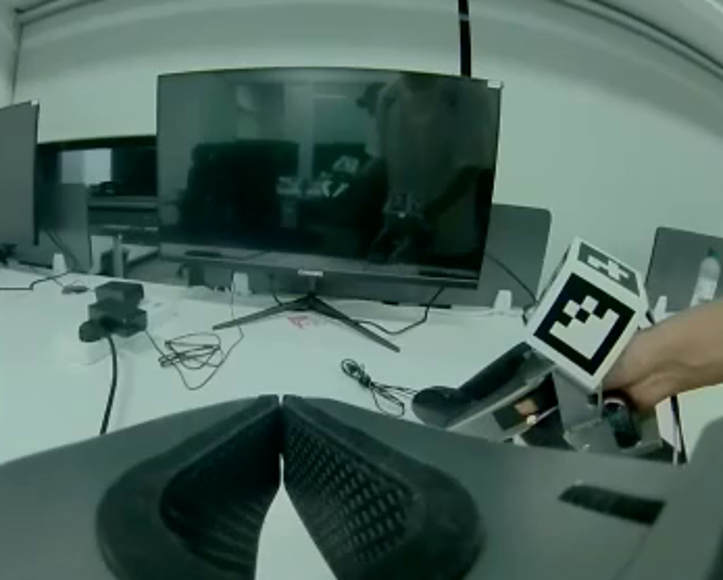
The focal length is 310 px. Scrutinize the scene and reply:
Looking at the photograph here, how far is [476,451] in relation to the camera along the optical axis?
8.2 cm

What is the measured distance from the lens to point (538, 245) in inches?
29.03

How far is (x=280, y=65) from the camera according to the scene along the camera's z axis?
30.83 inches

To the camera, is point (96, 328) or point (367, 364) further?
point (367, 364)

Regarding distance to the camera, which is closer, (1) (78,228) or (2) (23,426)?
(2) (23,426)

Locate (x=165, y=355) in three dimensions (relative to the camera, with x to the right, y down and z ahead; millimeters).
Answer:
(-292, 112, 422)

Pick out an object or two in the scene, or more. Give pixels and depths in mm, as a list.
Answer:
- wide monitor (328, 172): 508 mm

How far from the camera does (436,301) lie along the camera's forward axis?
2.553ft

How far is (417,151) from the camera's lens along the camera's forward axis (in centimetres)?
50.8

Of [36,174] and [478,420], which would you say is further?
[36,174]

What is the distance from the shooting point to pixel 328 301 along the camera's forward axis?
72.1 centimetres

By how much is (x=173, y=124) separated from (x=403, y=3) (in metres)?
0.825

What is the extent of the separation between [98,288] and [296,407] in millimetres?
584

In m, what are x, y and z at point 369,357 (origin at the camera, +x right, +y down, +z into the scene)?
(0.016, 0.113, 0.537)

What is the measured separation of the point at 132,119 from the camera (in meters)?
0.772

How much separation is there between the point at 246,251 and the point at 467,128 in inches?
17.63

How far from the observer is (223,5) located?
2.267 feet

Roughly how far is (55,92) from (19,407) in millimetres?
1256
